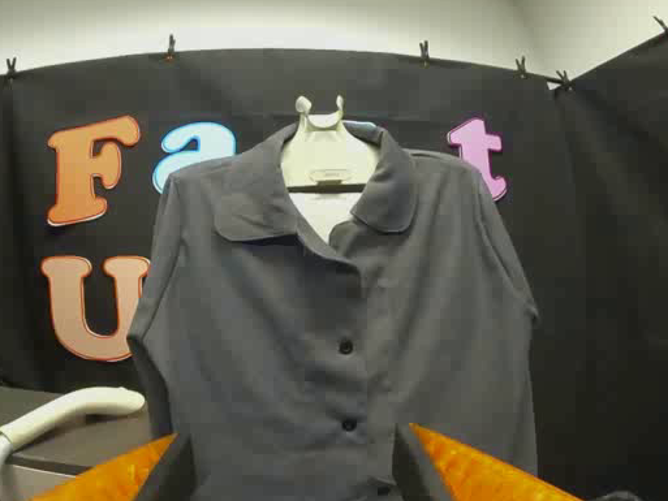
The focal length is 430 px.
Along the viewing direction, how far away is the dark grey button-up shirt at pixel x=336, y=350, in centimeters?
Approx. 42.6 centimeters
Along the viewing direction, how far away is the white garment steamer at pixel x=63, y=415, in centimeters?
Approx. 44.3 centimeters
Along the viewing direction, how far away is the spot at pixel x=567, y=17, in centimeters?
Approx. 170.3 centimeters
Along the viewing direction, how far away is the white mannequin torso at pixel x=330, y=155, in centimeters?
Approx. 50.1 centimeters
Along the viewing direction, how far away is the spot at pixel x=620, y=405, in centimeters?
Approx. 99.5 centimeters
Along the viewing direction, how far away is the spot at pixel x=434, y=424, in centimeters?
Approx. 42.3 centimeters
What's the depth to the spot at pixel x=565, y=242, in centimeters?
Approx. 118.1 centimeters
